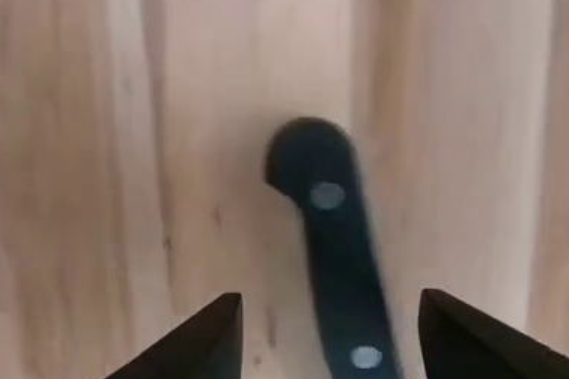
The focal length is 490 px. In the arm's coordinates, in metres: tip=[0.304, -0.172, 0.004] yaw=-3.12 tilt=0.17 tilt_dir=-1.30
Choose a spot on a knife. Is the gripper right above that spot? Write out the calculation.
Knife: pixel (349, 316)
Spot straight below the gripper: (328, 296)
Error right in the picture ≈ 0.005 m
Error up in the picture ≈ -0.005 m
Picture right, in the arm's axes = (cos(yaw), sin(yaw)) = (cos(-3.12), sin(-3.12)) = (-1.000, -0.022)
Picture up, in the arm's axes = (-sin(yaw), cos(yaw)) = (0.022, -1.000)
Move = error right × picture right + error up × picture up = 0.005 × (-1.000, -0.022) + (-0.005) × (0.022, -1.000) = (-0.005, 0.005) m
New position = tip + move = (0.304, -0.172) + (-0.005, 0.005) = (0.299, -0.167) m
Distance to move = √((-0.005)² + 0.005²) = 0.007 m
Lined up (within 0.02 m)? 0.007 < 0.02, so yes
